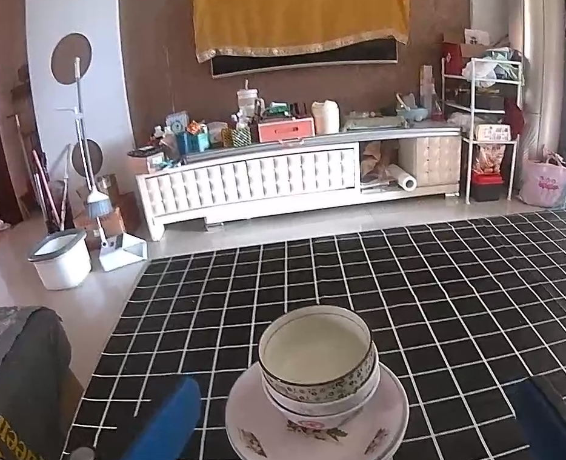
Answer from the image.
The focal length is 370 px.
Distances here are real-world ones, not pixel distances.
Calculate the distance from the spot at x=109, y=5 to the spot at x=416, y=10.
Around 1.82 meters
What's the camera's distance to the spot at x=98, y=259?
Around 1.87 meters
How far does the spot at x=263, y=9 sit from the spot at x=76, y=33?
Around 1.17 meters
Let me check the distance from the spot at x=98, y=259 to the spot at x=542, y=194.
Around 2.53 meters
